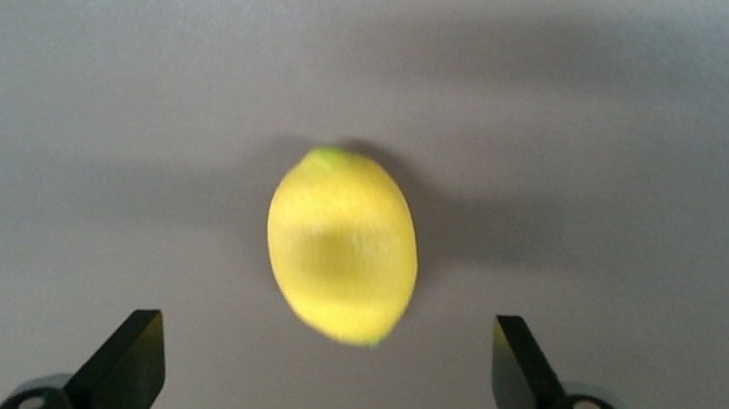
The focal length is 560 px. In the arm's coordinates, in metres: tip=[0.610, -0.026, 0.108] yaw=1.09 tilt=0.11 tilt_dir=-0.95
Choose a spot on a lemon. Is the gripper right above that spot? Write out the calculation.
Lemon: at (339, 218)
Spot straight below the gripper: (346, 256)
Error right in the picture ≈ -0.003 m
Error up in the picture ≈ 0.015 m
Picture right, in the arm's axes = (cos(yaw), sin(yaw)) = (cos(1.09), sin(1.09)) = (0.462, 0.887)
Picture up, in the arm's axes = (-sin(yaw), cos(yaw)) = (-0.887, 0.462)
Move = error right × picture right + error up × picture up = -0.003 × (0.462, 0.887) + 0.015 × (-0.887, 0.462) = (-0.015, 0.004) m
New position = tip + move = (0.610, -0.026) + (-0.015, 0.004) = (0.595, -0.022) m
Length of the move = √((-0.015)² + 0.004²) = 0.016 m
Lined up (within 0.02 m)? 0.016 < 0.02, so yes
